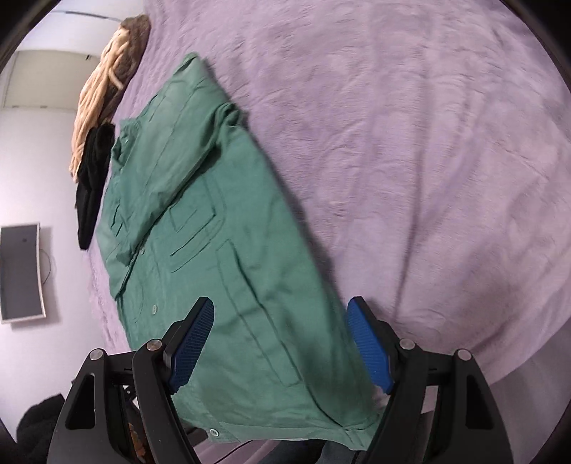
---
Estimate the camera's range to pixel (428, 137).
around 108 mm
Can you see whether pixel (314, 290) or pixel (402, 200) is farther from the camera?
pixel (314, 290)
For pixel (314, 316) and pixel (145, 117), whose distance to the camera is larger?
pixel (145, 117)
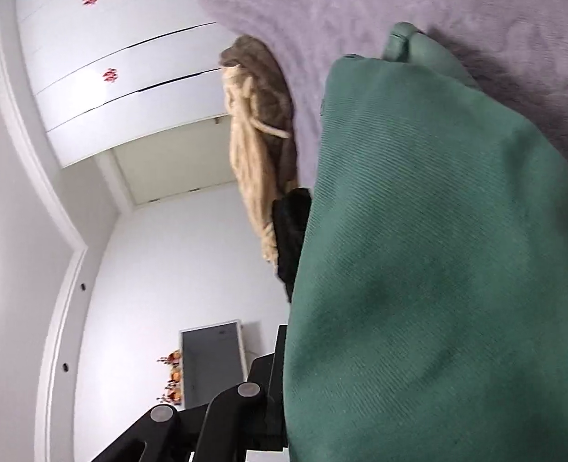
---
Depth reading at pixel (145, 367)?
around 1614 mm
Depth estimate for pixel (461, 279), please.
around 72 mm
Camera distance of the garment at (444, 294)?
around 73 mm
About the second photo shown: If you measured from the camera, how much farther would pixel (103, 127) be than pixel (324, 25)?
around 1486 mm
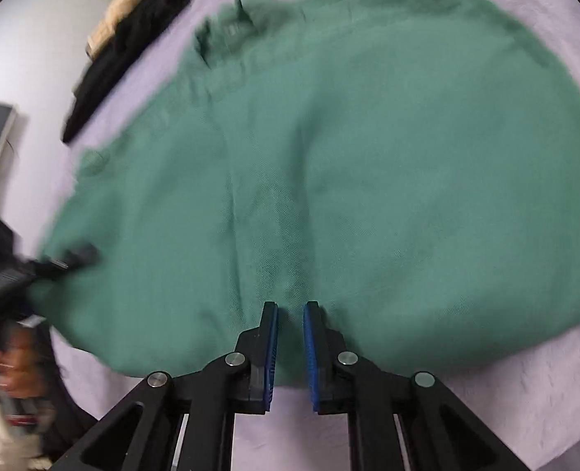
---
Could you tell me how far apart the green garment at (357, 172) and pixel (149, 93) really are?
around 325 mm
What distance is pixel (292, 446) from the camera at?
around 110 mm
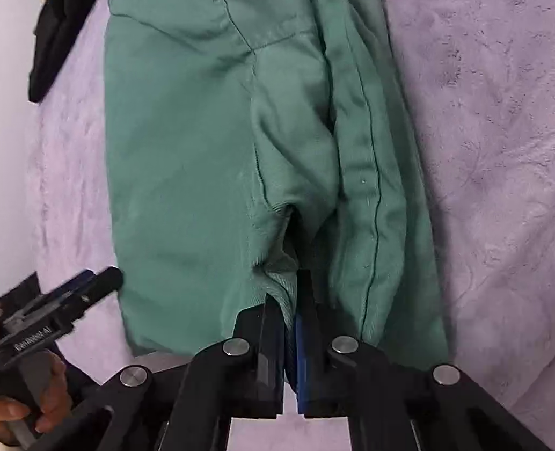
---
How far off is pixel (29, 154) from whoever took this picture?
around 674 mm
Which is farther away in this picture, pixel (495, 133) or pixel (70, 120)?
pixel (70, 120)
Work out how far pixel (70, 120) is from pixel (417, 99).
around 543 mm
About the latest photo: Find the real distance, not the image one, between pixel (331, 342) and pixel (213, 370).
around 31 mm
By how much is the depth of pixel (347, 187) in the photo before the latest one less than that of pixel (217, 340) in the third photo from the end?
1574 mm
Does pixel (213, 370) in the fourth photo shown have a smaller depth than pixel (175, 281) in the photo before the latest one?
yes
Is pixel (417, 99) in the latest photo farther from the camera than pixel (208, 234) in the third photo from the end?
no
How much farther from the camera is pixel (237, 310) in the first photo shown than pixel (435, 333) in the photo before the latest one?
102 mm
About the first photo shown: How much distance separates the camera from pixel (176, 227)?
around 258 mm
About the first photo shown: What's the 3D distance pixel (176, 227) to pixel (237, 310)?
around 145 mm
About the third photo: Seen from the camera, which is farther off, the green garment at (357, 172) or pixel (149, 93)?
pixel (149, 93)
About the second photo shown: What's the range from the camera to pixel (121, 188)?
around 2759 mm
